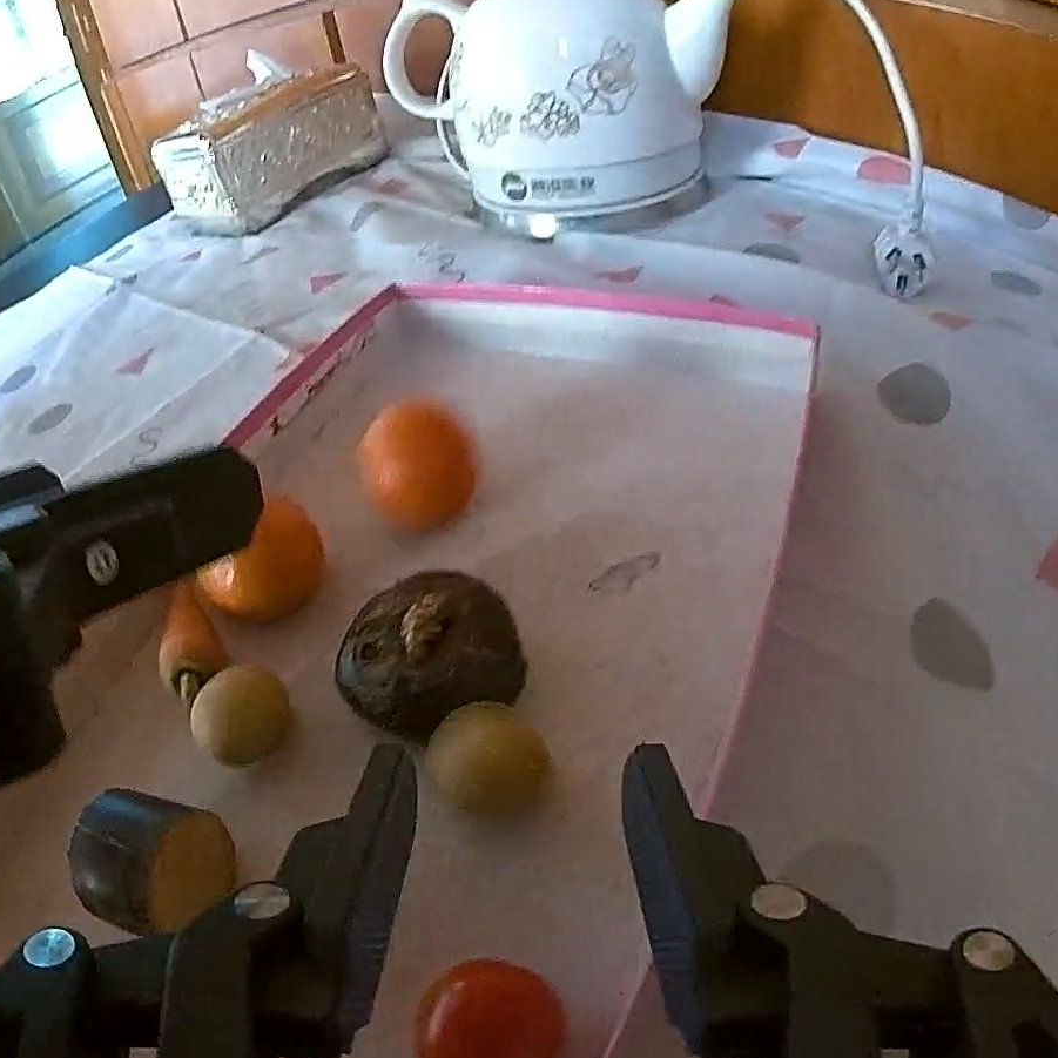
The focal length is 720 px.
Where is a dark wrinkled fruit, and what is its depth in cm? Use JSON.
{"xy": [431, 649], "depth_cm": 17.1}
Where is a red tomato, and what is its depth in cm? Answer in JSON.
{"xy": [490, 1021], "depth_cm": 11.3}
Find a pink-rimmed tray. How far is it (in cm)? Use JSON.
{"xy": [640, 432], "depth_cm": 24.8}
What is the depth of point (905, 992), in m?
0.06
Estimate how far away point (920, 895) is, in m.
0.14
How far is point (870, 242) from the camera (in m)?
0.33
